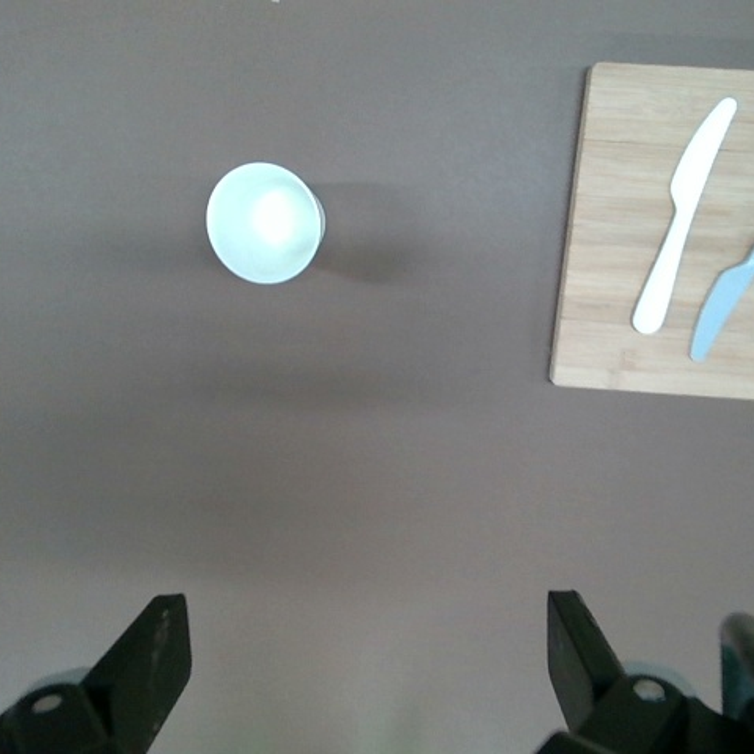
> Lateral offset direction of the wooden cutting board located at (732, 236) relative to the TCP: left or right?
right
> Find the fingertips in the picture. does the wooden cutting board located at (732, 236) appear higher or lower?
Higher.
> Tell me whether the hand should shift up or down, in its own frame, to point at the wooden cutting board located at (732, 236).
Up.
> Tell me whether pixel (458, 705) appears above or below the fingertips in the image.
Below.
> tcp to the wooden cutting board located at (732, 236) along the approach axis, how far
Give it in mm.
Approximately 297 millimeters.
